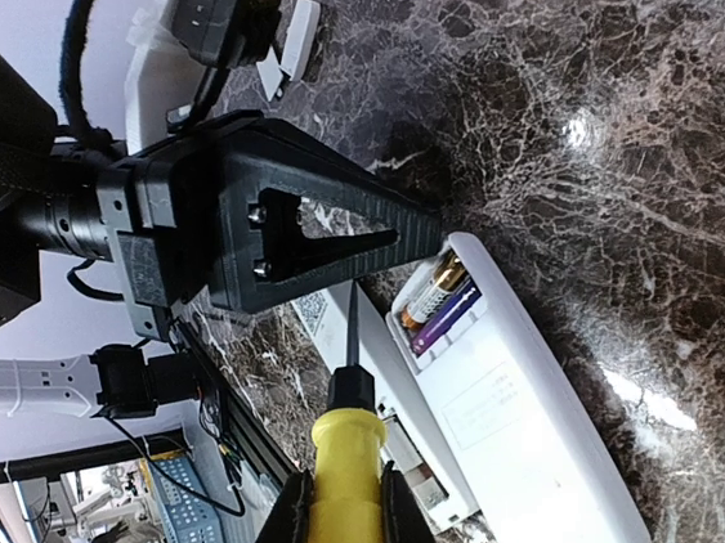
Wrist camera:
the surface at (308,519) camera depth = 7.3 cm
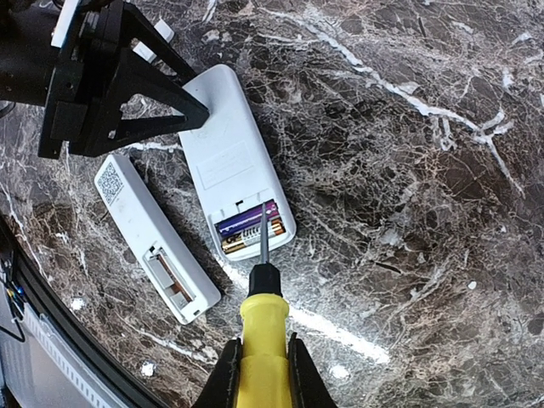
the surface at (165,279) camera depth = 20.9 cm
